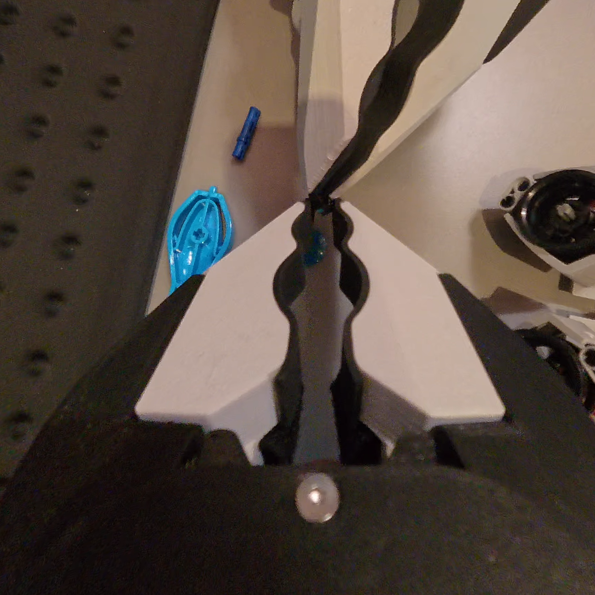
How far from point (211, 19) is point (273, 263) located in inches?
5.31

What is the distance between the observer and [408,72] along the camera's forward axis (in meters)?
0.100

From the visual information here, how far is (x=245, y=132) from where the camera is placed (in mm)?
155

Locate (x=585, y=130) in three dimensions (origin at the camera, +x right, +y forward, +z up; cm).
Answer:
(13.4, 15.4, 7.8)

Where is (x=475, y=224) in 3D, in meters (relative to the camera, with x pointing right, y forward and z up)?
(0.080, 0.159, 0.034)

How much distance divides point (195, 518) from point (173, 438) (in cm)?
1.5

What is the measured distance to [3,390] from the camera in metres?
0.150

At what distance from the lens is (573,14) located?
0.151 meters

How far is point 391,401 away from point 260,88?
0.491 feet

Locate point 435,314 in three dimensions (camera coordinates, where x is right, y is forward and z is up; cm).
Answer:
(3.1, 8.3, -0.3)

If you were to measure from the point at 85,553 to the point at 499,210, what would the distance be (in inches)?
6.78

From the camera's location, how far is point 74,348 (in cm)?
14.9

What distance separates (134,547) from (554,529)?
0.169 feet

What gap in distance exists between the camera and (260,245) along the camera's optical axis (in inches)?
4.11

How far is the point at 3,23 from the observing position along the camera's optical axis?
0.467ft

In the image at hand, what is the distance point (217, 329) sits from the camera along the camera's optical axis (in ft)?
0.270

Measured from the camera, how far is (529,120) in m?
0.155

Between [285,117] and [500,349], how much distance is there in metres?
0.134
